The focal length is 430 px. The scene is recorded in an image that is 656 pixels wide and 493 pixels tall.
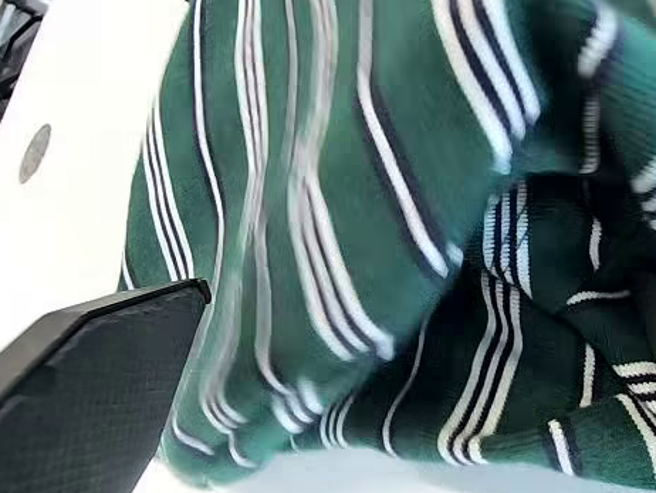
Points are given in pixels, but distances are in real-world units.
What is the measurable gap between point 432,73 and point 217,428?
112 millimetres

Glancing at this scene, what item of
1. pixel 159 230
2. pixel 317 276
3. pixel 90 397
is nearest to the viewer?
pixel 90 397

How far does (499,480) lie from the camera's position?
3.95 inches

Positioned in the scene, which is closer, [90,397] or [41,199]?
[90,397]

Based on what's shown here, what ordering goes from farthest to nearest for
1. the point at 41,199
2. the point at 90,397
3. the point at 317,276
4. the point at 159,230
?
the point at 41,199, the point at 159,230, the point at 317,276, the point at 90,397

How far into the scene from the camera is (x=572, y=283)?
0.086m

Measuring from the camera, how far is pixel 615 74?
6.7 cm

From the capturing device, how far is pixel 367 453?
12.2 cm

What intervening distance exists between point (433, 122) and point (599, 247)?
4.3 centimetres

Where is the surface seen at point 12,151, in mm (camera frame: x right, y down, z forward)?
(-291, -87, 449)

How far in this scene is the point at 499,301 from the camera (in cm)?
9.4

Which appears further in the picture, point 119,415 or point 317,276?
point 317,276

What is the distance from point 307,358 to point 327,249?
0.090 feet

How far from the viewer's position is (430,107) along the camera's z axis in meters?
0.077

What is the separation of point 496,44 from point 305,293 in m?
0.065

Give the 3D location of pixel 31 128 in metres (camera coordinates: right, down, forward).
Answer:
(-0.264, -0.105, 0.435)

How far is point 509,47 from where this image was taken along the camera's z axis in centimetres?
7.3

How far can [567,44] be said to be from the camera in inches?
2.72

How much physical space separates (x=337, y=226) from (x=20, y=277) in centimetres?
32.6

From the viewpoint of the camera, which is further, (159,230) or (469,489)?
(159,230)

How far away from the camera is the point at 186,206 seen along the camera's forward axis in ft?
0.569

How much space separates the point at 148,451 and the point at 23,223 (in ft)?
1.178

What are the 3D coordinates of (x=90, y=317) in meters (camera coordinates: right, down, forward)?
(-0.035, 0.011, 0.070)
